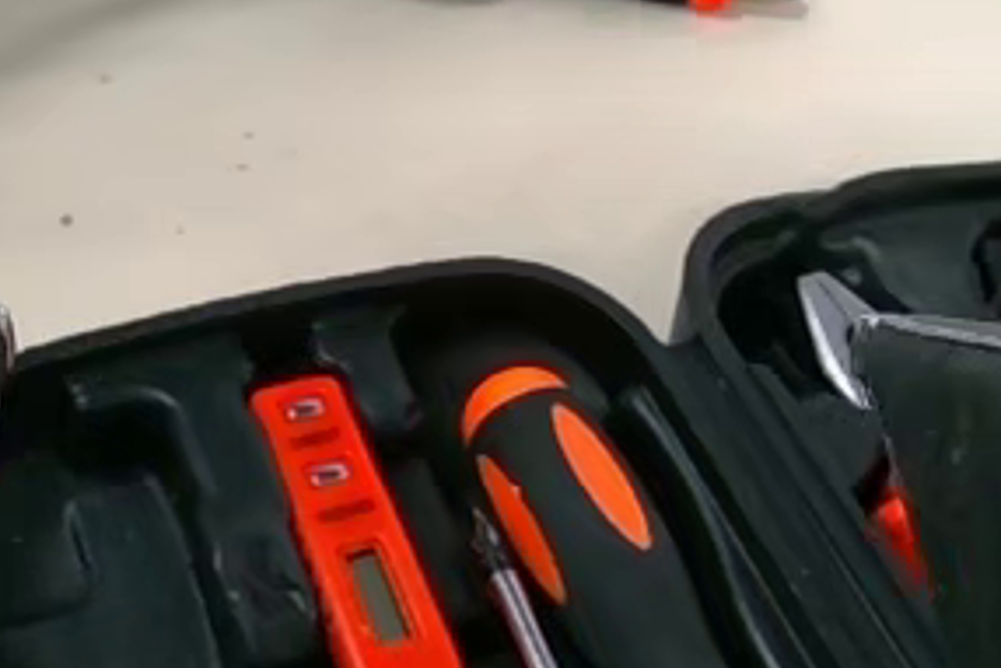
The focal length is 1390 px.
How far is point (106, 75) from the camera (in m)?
0.33
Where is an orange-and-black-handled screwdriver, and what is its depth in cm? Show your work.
Position in the image: (582, 526)
Opposite edges: (514, 559), (646, 494)
Size in the image = sqrt((646 - 514)^2 + (559 - 494)^2) = 147 px
True size: about 2.5 cm
Distance = focal length * true size / size in the image = 1390 * 2.5 / 147 = 23.6 cm
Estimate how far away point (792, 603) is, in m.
0.22
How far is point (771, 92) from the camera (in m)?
0.34
